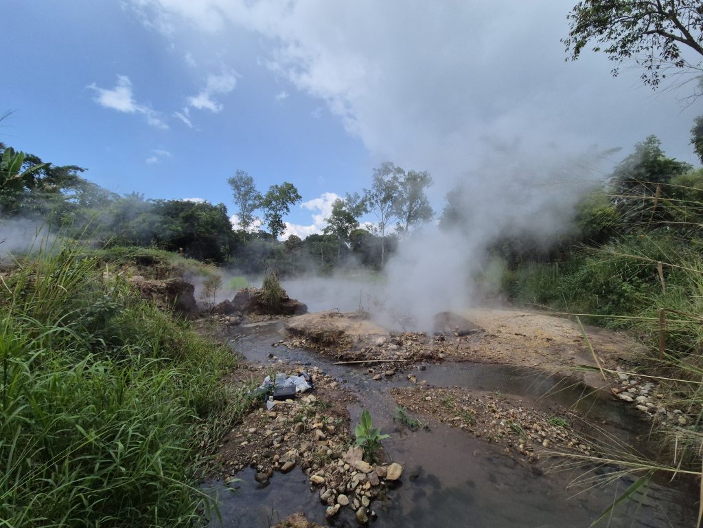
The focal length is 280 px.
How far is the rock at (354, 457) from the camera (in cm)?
250.4
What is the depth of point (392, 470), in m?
2.369
